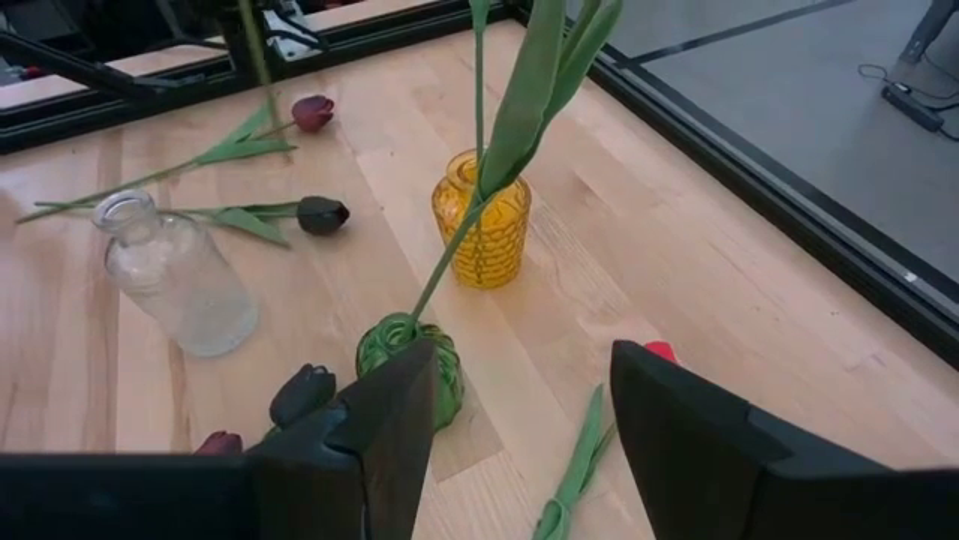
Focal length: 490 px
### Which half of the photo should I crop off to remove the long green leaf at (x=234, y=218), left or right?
left

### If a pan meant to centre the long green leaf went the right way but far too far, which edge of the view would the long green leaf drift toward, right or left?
right

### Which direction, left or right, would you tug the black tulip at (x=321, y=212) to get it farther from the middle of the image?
left

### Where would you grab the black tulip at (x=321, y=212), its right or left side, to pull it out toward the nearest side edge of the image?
left

